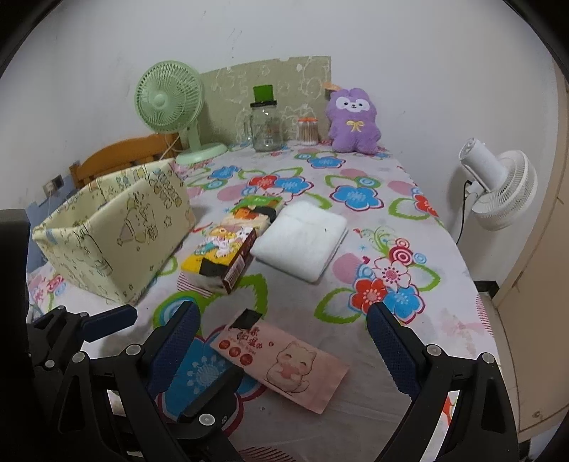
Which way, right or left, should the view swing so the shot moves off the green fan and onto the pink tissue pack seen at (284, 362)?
right

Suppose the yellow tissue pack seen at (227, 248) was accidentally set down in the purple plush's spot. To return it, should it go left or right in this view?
left

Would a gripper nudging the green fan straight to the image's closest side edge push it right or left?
left

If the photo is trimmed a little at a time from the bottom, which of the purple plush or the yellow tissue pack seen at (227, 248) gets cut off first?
the yellow tissue pack

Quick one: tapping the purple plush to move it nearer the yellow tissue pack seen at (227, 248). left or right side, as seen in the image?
right

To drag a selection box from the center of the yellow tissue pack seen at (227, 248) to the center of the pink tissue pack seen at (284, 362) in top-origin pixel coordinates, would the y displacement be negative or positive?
positive

